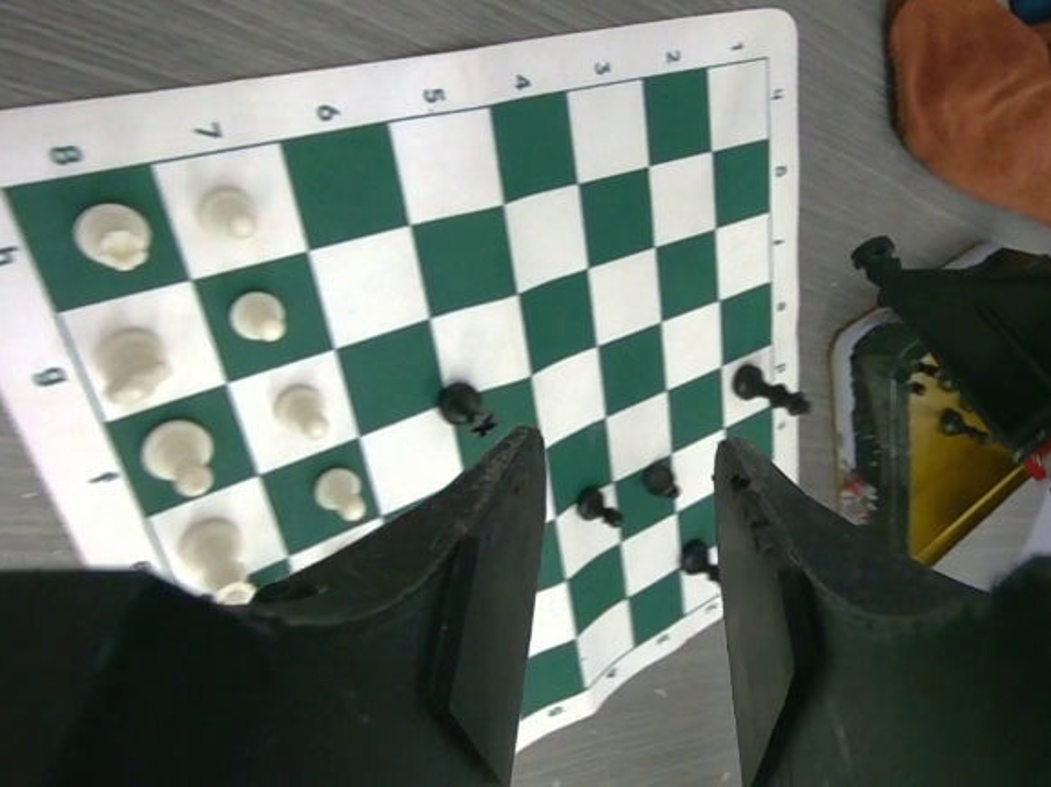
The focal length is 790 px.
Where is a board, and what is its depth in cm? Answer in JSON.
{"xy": [523, 199], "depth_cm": 31.1}
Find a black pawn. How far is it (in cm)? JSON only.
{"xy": [749, 385], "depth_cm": 41.7}
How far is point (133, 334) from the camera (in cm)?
24.2
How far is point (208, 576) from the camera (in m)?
0.28
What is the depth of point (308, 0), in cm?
24.5
